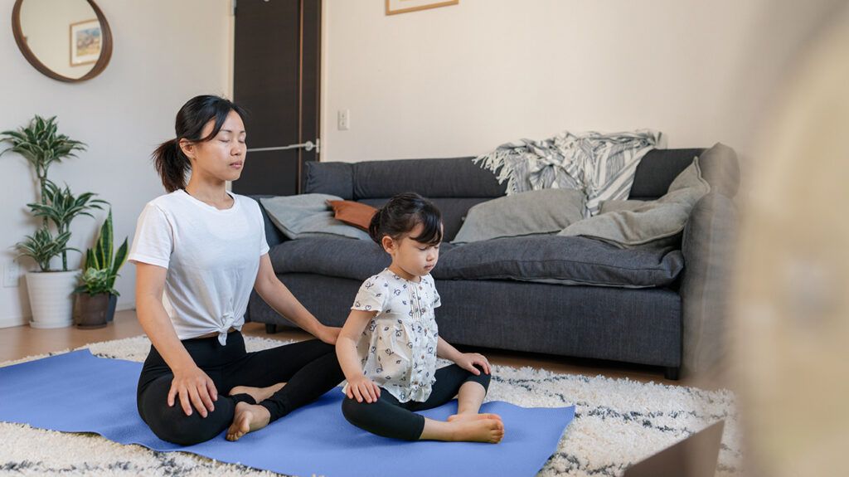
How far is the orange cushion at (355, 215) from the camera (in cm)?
300.0
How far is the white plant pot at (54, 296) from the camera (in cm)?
309.2
